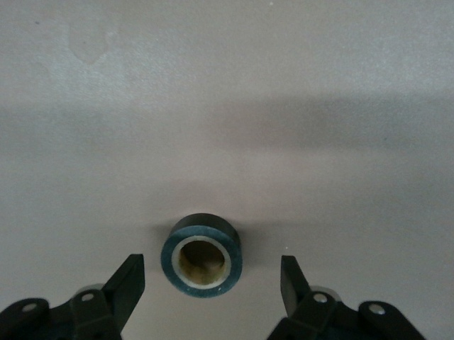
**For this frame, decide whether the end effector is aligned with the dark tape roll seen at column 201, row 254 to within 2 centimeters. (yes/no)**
yes

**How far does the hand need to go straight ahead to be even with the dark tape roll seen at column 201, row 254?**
approximately 2.6 centimeters

